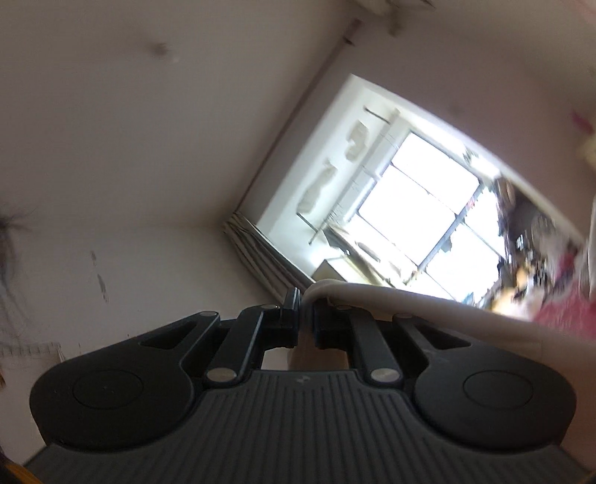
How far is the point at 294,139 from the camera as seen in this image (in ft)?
8.56

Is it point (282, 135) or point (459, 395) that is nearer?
point (459, 395)

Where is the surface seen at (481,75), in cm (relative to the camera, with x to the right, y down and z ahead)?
(122.8, -109.1, 140.9)

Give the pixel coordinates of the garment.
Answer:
[428,305]

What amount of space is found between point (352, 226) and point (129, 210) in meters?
2.87

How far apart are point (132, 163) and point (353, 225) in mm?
2945

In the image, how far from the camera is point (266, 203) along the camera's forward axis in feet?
9.48

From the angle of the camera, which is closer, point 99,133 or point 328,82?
point 99,133

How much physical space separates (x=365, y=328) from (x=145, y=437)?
67 mm

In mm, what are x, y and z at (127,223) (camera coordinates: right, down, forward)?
(-1523, -74, 2068)

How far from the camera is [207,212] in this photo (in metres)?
2.75

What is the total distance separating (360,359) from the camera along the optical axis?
0.217ft

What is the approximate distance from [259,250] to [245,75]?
162.5 centimetres

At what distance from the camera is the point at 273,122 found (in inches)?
98.41

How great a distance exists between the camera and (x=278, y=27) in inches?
68.88

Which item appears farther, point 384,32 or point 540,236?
point 384,32

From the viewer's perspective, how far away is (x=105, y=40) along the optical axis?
1.00m

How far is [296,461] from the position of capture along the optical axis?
3.6 cm
